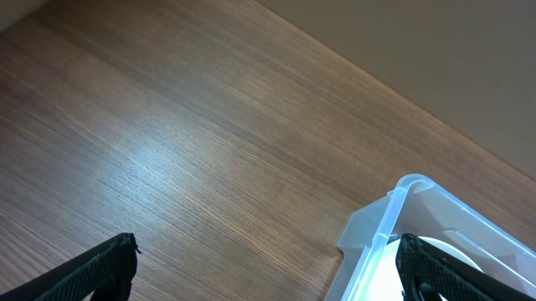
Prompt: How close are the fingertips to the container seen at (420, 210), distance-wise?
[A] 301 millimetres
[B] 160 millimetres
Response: [A] 301 millimetres

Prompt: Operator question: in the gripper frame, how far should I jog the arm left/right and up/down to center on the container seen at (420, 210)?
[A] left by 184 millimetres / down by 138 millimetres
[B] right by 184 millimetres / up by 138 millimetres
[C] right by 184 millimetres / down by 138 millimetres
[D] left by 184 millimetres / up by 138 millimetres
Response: [C] right by 184 millimetres / down by 138 millimetres

